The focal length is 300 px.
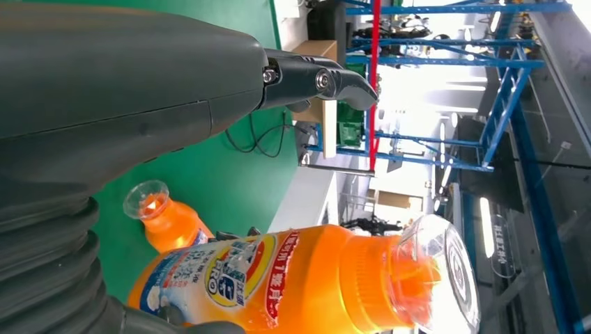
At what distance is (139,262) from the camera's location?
0.434 meters
